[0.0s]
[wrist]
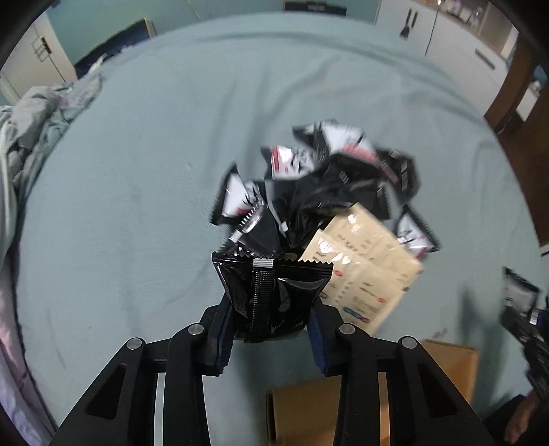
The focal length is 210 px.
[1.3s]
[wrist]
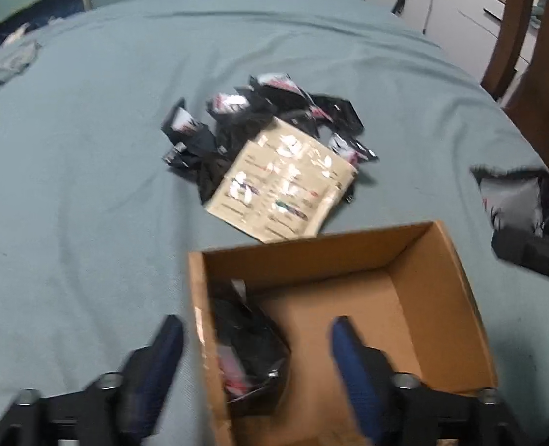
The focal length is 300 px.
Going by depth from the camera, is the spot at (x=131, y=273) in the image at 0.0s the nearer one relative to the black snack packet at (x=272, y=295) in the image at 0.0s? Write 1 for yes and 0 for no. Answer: 0
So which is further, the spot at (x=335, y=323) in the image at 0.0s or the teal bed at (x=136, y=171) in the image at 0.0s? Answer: the teal bed at (x=136, y=171) in the image at 0.0s
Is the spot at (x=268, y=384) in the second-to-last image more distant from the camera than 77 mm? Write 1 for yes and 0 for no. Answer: 1
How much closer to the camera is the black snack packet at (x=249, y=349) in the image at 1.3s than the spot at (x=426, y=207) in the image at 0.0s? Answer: 39 mm
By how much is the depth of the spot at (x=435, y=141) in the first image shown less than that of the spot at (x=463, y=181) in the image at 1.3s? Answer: 90 mm
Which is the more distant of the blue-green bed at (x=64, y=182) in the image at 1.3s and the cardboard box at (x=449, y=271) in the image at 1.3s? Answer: the blue-green bed
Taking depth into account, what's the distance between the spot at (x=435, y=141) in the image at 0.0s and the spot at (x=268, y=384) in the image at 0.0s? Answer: 399 mm
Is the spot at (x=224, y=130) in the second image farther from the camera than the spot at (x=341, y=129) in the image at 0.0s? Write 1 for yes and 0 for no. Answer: 1
